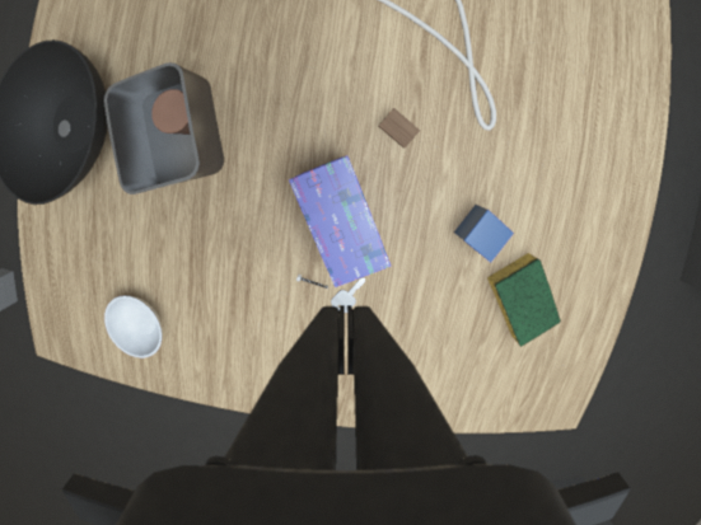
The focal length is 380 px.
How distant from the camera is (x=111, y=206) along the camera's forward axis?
0.420 metres

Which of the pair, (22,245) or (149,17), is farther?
(22,245)

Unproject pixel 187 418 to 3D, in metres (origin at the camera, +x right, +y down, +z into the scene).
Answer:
(-0.713, 0.697, 1.472)

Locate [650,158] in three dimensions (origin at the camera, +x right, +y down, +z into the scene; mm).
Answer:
(435, -145, 413)

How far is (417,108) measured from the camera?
1.304 ft

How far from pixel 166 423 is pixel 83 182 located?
145.3 centimetres

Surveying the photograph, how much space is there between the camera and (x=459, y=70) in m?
0.385

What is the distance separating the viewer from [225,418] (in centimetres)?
146.9

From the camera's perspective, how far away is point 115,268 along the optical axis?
444 mm

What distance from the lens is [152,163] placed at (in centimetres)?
40.1

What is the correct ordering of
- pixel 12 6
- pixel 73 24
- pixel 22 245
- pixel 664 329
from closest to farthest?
pixel 73 24 → pixel 22 245 → pixel 12 6 → pixel 664 329

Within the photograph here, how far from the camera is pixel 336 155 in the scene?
41.1 centimetres

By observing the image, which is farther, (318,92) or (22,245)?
(22,245)

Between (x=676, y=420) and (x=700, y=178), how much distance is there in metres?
1.507

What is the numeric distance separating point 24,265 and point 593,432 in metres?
2.302

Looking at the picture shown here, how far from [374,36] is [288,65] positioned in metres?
0.103

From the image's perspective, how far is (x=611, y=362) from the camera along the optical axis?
57.03 inches
